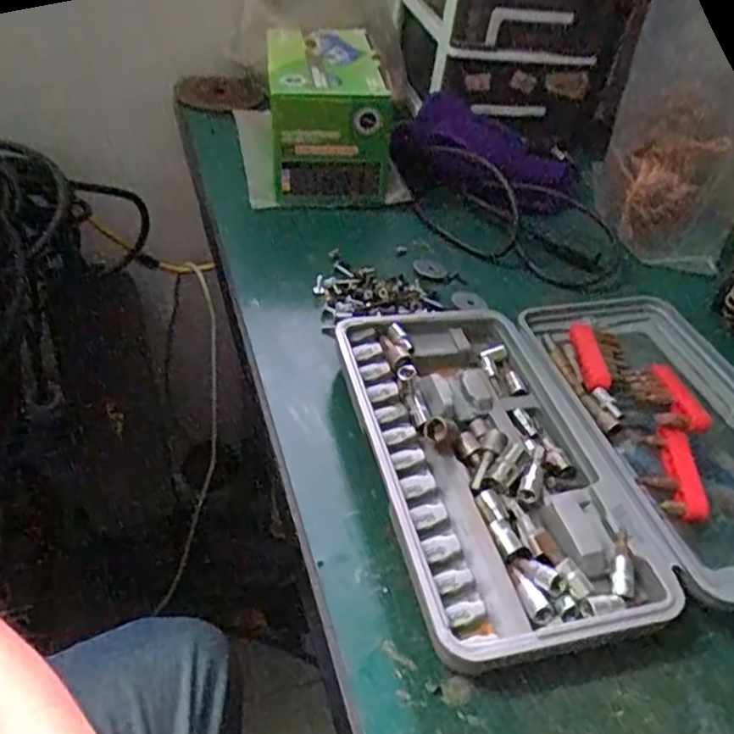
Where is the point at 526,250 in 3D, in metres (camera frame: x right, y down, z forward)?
(0.138, -0.101, 0.584)

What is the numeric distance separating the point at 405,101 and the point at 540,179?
9.28 inches

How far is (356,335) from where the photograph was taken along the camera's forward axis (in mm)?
451

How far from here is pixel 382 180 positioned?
0.626 meters

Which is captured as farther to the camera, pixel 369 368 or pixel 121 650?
pixel 121 650

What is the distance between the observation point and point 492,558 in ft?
1.147

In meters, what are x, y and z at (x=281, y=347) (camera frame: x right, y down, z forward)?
(-0.059, -0.013, 0.470)

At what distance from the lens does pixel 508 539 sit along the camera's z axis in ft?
1.166

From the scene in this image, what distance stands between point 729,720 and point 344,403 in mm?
262

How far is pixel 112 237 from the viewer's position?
2.750 feet

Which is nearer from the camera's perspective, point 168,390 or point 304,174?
point 304,174

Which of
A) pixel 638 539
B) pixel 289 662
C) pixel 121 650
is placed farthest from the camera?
pixel 289 662

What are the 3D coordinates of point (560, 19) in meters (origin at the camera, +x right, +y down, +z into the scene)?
(0.210, -0.376, 0.731)

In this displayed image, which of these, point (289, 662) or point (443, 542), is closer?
point (443, 542)

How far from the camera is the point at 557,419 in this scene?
42.0 centimetres

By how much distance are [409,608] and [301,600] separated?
0.809 meters

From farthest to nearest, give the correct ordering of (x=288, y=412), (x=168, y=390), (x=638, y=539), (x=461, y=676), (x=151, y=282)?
(x=168, y=390)
(x=151, y=282)
(x=288, y=412)
(x=638, y=539)
(x=461, y=676)

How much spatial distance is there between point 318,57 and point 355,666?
1.797ft

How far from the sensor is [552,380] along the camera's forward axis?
44.0 centimetres

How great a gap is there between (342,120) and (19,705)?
48.7 centimetres

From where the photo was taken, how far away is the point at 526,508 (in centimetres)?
36.7

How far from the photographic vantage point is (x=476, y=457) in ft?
1.284

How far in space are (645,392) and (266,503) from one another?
30.41 inches
